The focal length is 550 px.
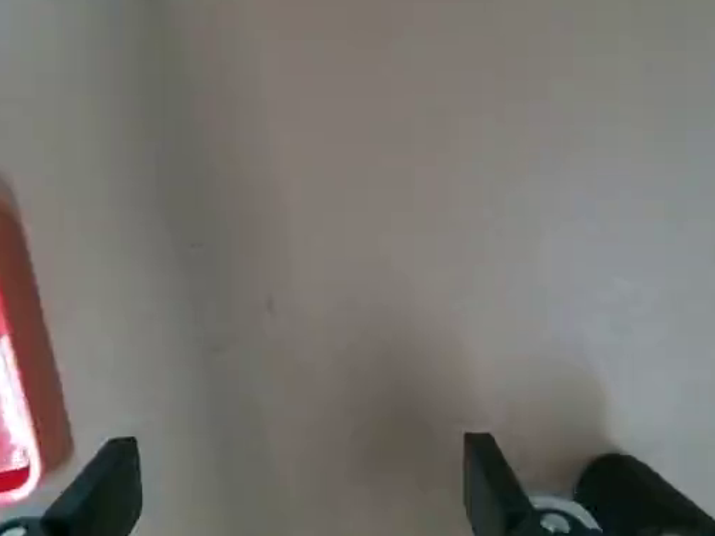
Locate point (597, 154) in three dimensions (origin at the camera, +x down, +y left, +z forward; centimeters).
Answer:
(-11.9, -25.0, 57.5)

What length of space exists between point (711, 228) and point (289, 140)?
452 millimetres

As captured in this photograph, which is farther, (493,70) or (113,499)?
(493,70)

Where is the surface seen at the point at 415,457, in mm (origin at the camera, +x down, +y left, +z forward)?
(200, -61, 592)

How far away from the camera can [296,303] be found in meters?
0.574

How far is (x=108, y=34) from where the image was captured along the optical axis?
21.41 inches

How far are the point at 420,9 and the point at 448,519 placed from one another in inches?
21.12

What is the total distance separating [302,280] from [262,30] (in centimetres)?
26.1

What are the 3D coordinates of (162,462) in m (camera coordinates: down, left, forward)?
(0.206, 0.206, 0.581)

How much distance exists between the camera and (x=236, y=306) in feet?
1.876

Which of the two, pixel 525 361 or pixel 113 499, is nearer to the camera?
pixel 113 499

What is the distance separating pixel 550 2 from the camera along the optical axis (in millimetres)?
561

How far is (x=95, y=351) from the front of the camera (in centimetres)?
56.9

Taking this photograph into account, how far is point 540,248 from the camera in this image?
580 millimetres

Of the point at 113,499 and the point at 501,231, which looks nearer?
the point at 113,499

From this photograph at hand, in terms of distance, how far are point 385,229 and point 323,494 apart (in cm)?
28.8

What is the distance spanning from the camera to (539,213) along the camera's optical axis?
577 millimetres

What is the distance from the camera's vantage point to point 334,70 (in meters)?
0.557

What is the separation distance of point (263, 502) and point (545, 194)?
17.30 inches

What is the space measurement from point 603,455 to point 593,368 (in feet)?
0.308

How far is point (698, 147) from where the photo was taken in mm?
580
